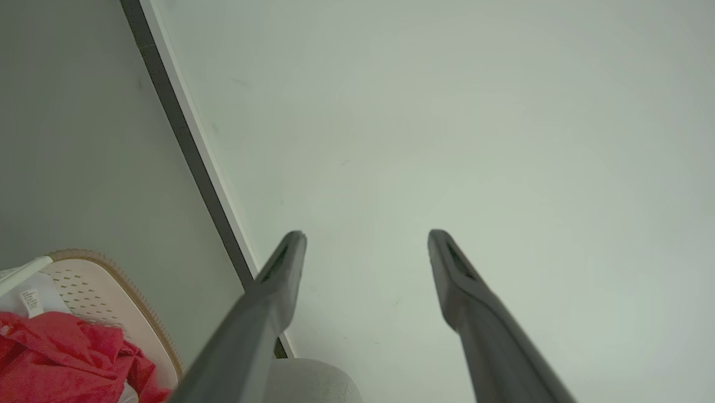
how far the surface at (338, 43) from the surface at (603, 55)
roughly 499 mm
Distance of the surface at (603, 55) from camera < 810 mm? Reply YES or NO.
YES
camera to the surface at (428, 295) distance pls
roughly 831 mm
